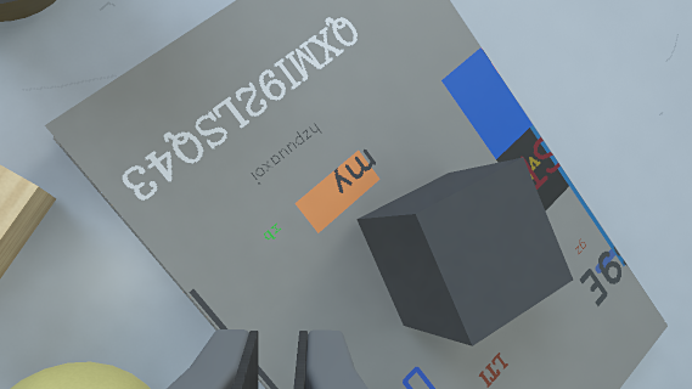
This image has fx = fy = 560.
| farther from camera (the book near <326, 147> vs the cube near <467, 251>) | The book. |
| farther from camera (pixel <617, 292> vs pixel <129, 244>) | Pixel <617, 292>. |
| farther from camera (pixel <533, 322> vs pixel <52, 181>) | Pixel <533, 322>. |
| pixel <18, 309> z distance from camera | 17.7 cm. |
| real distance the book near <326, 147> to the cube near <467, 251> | 6.2 cm. |
